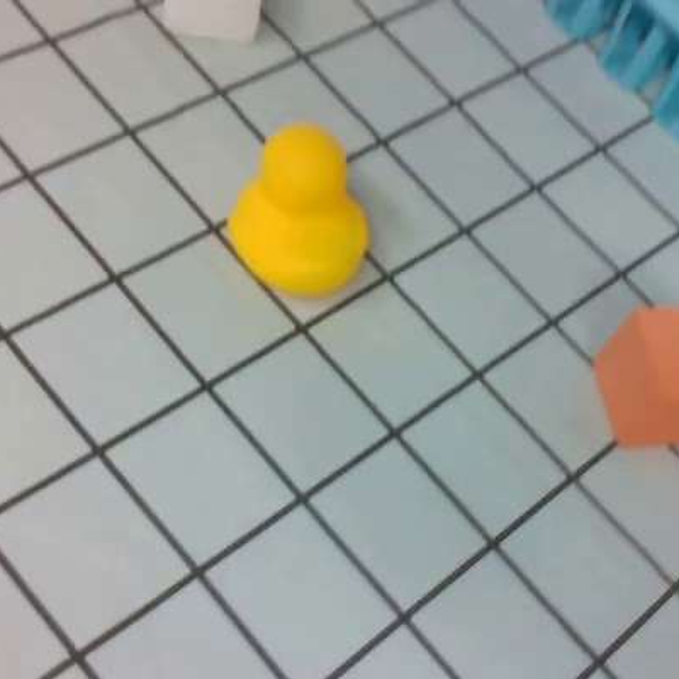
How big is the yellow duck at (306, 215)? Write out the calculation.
True size ≈ 5.3 cm
Opposite edges: (271, 286), (340, 148)
Size in pixels = √((340 − 271)² + (286 − 148)²) = 154 px
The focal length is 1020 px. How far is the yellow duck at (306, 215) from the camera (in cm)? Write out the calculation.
Depth = focal length × true size / size in pixels = 1020 × 5.3 / 154 = 35.1 cm
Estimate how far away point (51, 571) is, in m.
0.301
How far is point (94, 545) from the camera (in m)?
0.307
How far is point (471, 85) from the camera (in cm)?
43.4
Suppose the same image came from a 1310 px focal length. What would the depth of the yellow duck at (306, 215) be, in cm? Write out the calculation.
Depth = focal length × true size / size in pixels = 1310 × 5.3 / 154 = 45.1 cm
